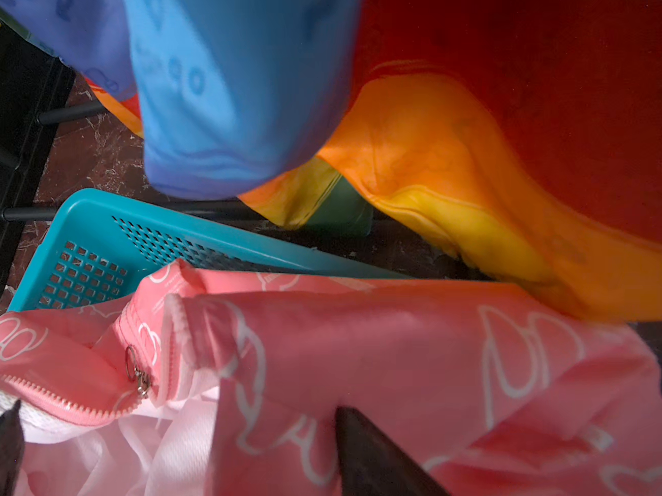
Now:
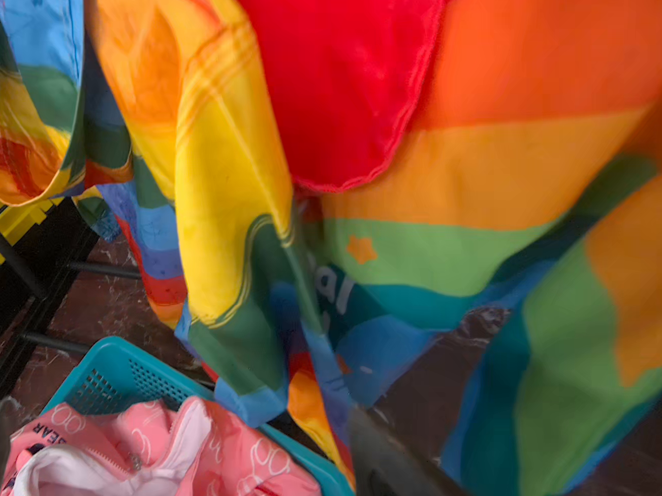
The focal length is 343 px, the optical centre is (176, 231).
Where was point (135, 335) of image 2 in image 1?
[132, 181]
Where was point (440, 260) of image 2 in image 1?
out of view
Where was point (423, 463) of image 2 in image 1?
on the gripper
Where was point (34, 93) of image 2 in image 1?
out of view
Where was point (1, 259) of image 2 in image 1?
out of view
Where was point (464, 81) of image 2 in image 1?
out of view
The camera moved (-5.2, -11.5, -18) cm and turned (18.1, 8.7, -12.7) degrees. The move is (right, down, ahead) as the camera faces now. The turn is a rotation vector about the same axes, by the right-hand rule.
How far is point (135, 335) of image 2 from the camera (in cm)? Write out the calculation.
Same point in image 1: (132, 181)
Lens distortion: small, but non-square pixels can throw off triangulation
Depth ≈ 61.3 cm
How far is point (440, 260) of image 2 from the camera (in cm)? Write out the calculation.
Same point in image 1: out of view, so can't triangulate
Depth ≈ 14.5 cm
